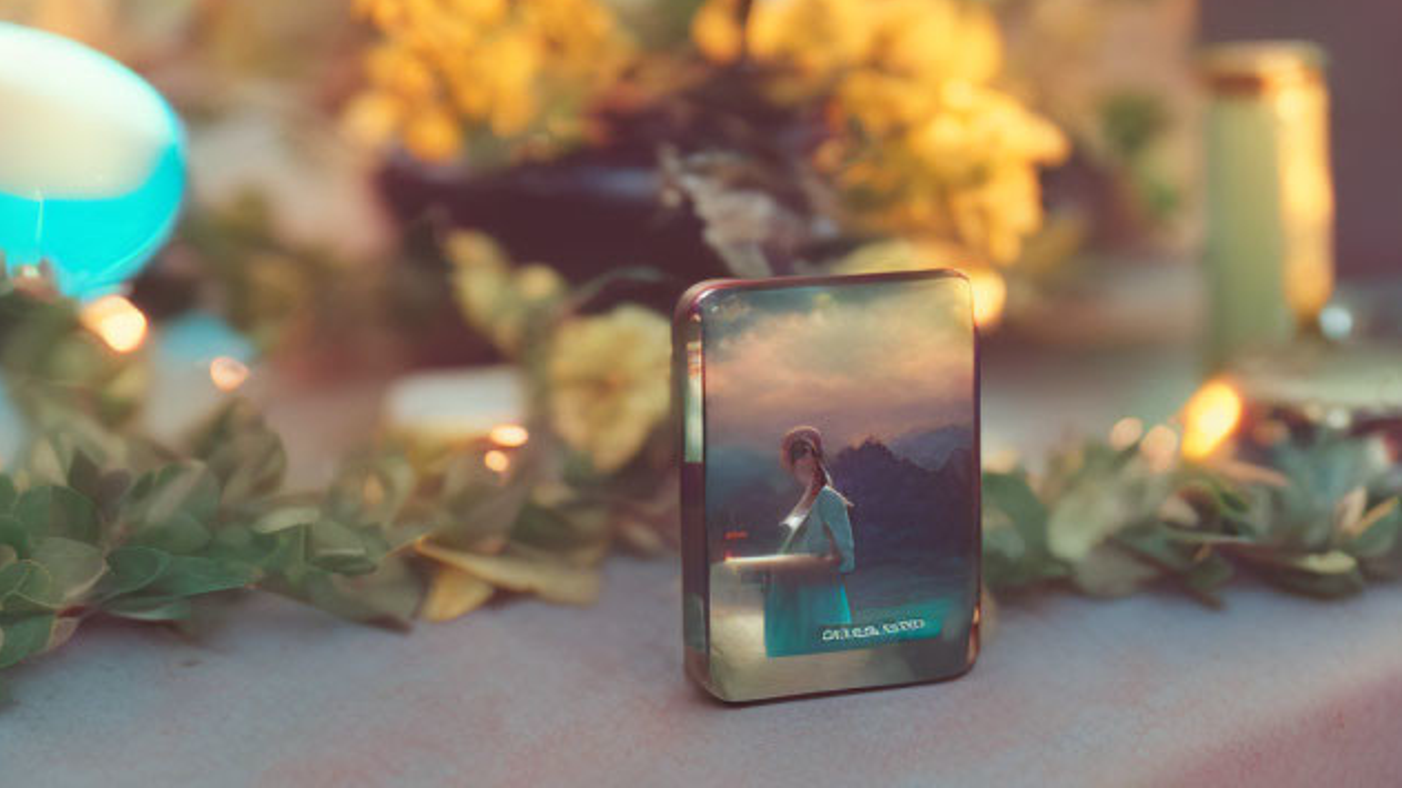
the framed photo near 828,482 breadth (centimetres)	7.1
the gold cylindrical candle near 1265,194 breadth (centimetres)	4.0
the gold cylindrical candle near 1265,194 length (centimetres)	9.6
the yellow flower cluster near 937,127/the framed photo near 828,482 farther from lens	yellow flower cluster
